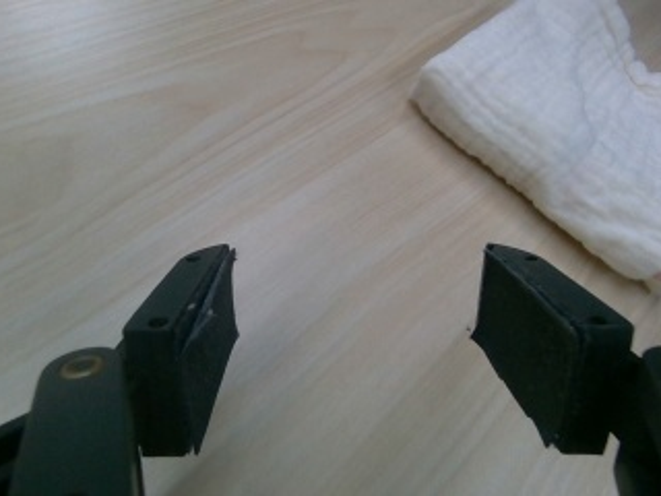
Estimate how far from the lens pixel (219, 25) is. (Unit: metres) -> 0.210 m
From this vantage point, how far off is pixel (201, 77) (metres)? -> 0.192 m
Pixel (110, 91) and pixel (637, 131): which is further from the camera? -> pixel (637, 131)
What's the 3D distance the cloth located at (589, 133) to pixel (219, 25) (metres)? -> 0.180 m
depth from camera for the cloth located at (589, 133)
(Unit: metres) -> 0.211 m
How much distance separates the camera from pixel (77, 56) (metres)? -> 0.179 m
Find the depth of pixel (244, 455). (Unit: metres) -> 0.130 m
